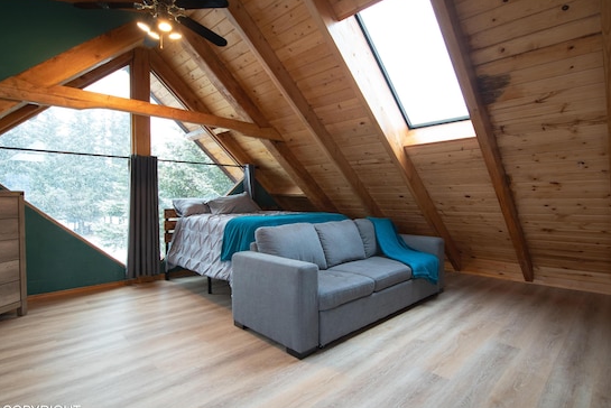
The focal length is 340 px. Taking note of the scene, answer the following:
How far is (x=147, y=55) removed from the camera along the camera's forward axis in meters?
4.31

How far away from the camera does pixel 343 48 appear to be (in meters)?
2.79

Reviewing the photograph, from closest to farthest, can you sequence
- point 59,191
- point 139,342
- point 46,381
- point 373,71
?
point 46,381 → point 139,342 → point 373,71 → point 59,191

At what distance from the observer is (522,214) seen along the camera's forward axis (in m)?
3.36

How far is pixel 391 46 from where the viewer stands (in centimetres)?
298

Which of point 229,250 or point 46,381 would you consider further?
point 229,250

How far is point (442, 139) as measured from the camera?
3.14 metres

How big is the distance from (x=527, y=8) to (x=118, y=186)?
14.3 ft

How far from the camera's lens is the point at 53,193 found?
3712mm

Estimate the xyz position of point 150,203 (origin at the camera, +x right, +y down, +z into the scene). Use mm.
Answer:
(-1861, -13, 4162)

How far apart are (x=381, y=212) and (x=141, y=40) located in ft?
11.5

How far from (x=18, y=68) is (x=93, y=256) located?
2010 millimetres

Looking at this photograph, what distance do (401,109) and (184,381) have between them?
9.71 ft

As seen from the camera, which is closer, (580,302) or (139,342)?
(139,342)

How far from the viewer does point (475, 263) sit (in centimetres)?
431

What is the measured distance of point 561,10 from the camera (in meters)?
2.00

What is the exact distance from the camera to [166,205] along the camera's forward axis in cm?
462

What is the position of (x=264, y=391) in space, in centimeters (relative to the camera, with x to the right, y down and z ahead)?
(-22, 102, 189)

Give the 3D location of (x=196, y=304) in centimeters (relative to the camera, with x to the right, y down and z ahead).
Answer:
(-106, 98, 340)

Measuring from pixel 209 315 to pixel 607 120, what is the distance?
346 cm

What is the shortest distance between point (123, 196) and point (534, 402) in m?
4.34

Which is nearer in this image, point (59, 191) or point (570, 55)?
point (570, 55)

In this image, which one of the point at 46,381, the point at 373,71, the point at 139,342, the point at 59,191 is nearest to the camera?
the point at 46,381
